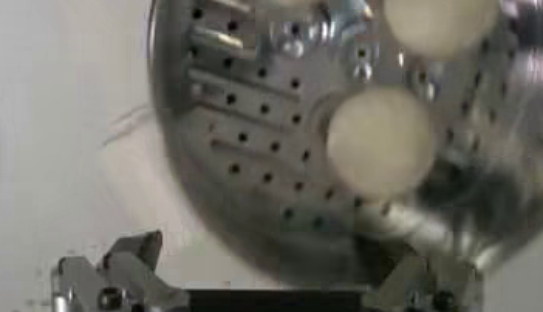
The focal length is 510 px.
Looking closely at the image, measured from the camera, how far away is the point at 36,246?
490mm

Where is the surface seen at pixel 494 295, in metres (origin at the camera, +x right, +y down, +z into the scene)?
(0.266, 0.167, 0.645)

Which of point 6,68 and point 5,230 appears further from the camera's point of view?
point 5,230

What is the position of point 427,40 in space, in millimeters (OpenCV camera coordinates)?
(102, -76, 341)

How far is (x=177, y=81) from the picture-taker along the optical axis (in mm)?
301

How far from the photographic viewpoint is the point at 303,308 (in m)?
0.162

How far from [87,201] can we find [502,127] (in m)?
0.371

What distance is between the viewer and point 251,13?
13.08 inches

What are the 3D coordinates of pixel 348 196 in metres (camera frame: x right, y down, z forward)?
(0.056, 0.030, 0.387)

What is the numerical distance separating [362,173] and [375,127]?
3.3 cm

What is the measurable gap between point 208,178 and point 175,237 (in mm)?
50

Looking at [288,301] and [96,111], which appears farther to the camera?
[96,111]

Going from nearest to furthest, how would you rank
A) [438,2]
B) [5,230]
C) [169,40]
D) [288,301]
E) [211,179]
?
[288,301], [169,40], [438,2], [211,179], [5,230]

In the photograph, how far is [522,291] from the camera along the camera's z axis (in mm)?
653

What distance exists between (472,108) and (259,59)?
0.167 m

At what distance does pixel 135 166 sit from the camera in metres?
0.294

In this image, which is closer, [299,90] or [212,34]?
[212,34]

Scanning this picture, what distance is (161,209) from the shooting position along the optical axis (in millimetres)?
306

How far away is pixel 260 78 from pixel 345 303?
208 millimetres

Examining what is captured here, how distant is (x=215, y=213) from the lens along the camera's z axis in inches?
11.63

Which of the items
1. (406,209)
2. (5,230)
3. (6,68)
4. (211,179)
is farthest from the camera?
(5,230)

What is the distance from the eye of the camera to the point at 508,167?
15.12 inches

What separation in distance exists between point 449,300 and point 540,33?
0.291 meters
